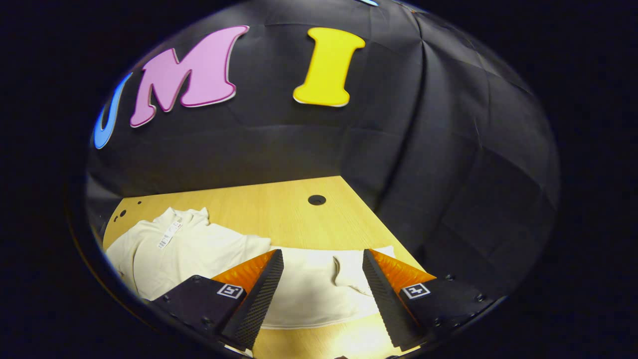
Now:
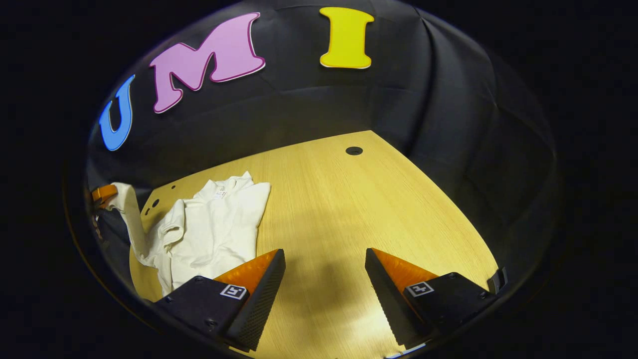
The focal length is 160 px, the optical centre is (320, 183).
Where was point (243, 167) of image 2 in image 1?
[203, 202]
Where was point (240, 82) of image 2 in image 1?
[208, 110]
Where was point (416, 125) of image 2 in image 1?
[389, 171]
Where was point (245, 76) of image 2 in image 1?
[213, 104]
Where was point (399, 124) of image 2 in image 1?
[371, 170]
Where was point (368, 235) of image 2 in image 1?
[312, 298]
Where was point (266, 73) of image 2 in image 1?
[234, 103]
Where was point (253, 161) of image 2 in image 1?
[213, 197]
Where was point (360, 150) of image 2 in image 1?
[322, 200]
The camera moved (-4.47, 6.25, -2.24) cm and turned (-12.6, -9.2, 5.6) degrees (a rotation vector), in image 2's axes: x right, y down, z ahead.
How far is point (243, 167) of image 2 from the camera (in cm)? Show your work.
Match in image 1: (203, 202)
Lens distortion: too large to triangulate
Depth ≈ 50.8 cm
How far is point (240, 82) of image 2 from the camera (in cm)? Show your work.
Match in image 1: (208, 110)
Lens distortion: too large to triangulate
Depth ≈ 31.3 cm
